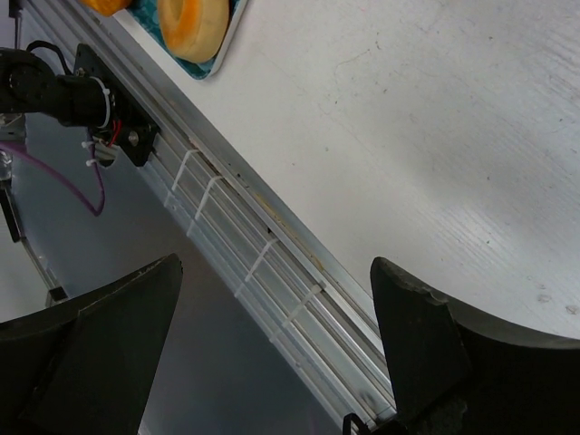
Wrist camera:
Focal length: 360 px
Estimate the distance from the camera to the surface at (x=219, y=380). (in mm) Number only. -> 473
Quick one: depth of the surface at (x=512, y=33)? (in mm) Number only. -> 210
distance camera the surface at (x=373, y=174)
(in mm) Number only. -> 282
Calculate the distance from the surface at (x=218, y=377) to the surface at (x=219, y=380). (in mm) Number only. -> 4
